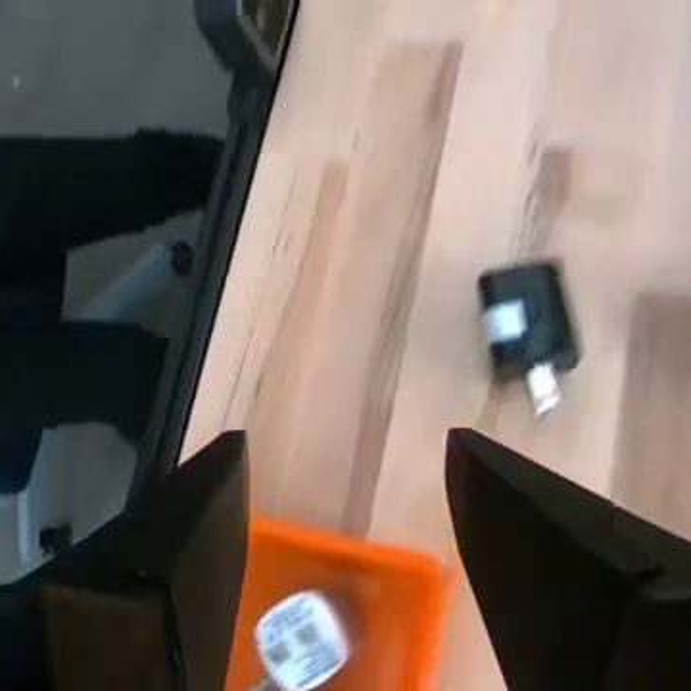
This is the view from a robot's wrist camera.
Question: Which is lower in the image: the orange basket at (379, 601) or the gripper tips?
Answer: the orange basket at (379, 601)

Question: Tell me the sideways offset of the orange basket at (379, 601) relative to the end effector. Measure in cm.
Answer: right: 2.0

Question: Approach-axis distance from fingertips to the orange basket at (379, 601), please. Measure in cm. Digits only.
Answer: 10.4

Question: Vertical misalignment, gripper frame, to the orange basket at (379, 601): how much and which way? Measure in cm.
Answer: down: 12.9

